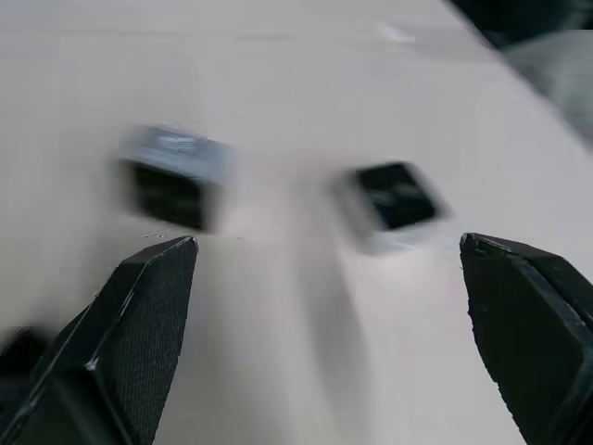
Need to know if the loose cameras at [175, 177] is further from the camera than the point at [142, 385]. Yes
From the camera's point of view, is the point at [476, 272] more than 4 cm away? Yes
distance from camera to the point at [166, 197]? 16.4 cm
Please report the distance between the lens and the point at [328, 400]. 13.9 cm
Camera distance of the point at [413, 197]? 18.7 cm
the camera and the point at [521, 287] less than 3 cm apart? No
